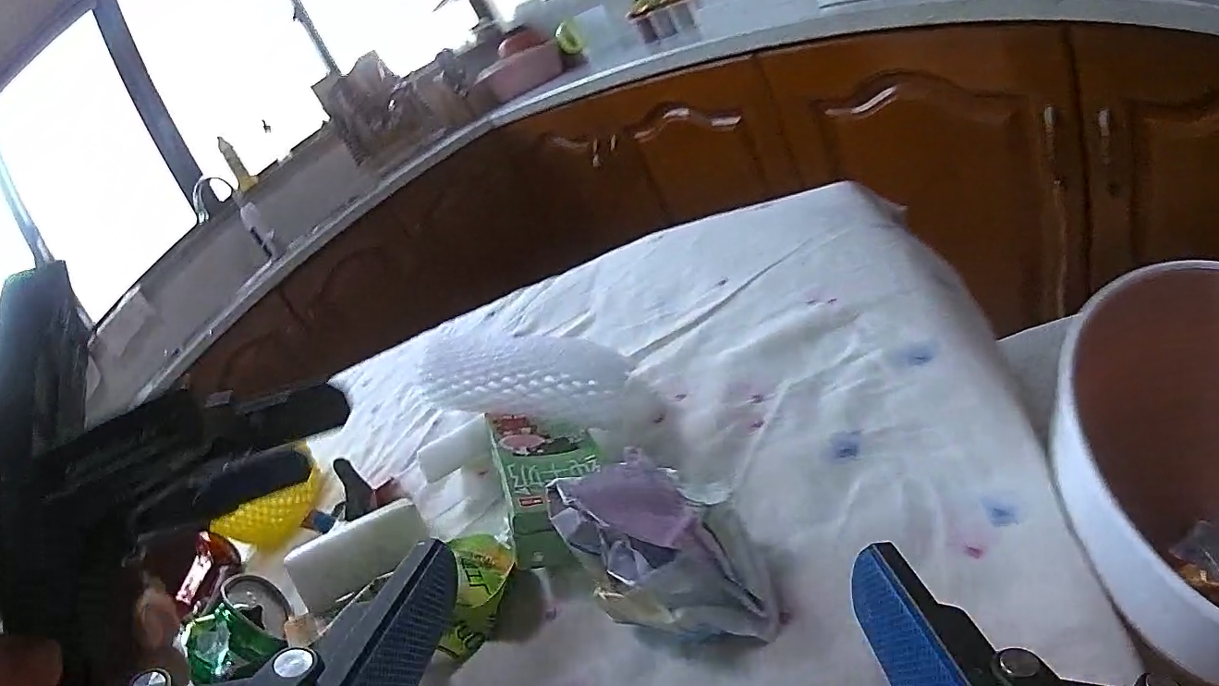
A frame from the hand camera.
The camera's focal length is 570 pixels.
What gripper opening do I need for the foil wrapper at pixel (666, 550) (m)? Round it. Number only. 0.06
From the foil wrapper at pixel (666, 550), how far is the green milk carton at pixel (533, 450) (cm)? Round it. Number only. 10
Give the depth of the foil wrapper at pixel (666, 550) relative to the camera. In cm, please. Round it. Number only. 18
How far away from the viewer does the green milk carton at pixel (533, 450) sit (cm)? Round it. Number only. 26
